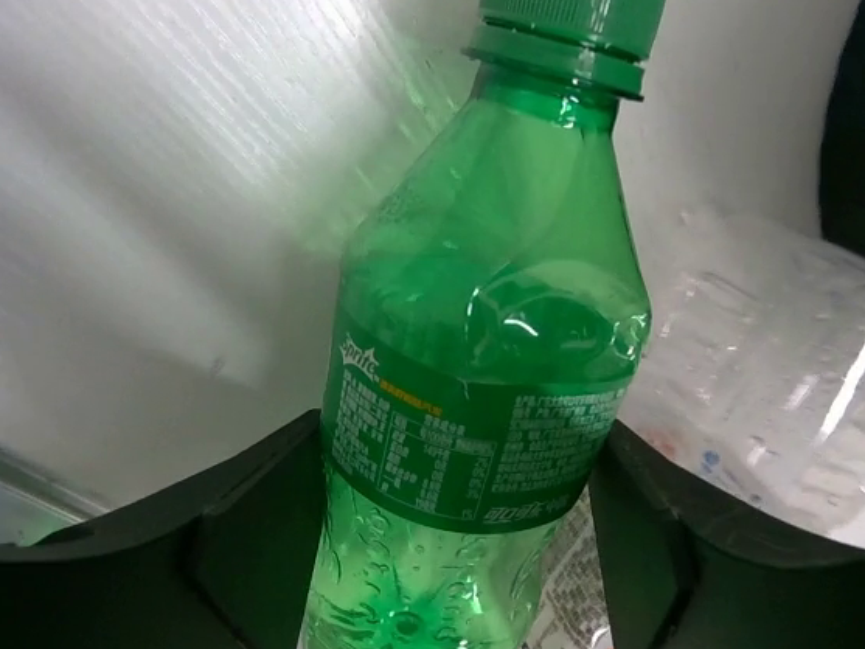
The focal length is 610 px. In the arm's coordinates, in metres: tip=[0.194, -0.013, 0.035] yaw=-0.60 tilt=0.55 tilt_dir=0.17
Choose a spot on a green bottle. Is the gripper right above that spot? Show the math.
Green bottle: at (494, 319)
Going straight down, the gripper lands at: (458, 425)
Error right in the picture ≈ -0.008 m (measured parallel to the ground, though from here the point appears right of the landing spot)
Error up in the picture ≈ 0.048 m
Picture right, in the arm's axes = (cos(yaw), sin(yaw)) = (cos(-0.60), sin(-0.60)) = (0.825, -0.565)
Picture up, in the arm's axes = (-sin(yaw), cos(yaw)) = (0.565, 0.825)
Move = error right × picture right + error up × picture up = -0.008 × (0.825, -0.565) + 0.048 × (0.565, 0.825) = (0.021, 0.044) m
New position = tip + move = (0.194, -0.013) + (0.021, 0.044) = (0.215, 0.031) m
Distance to move = √(0.021² + 0.044²) = 0.049 m
Lined up (within 0.02 m)? 0.049 ≥ 0.02, so no
